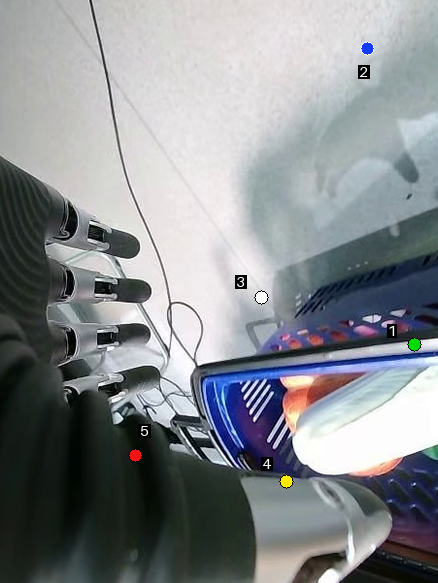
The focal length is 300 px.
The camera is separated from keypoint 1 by 8.2 inches.
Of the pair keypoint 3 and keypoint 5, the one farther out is keypoint 3.
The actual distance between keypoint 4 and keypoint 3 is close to 23.1 inches.
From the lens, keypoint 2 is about 15.7 inches away.
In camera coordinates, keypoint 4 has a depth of 2.9 inches.
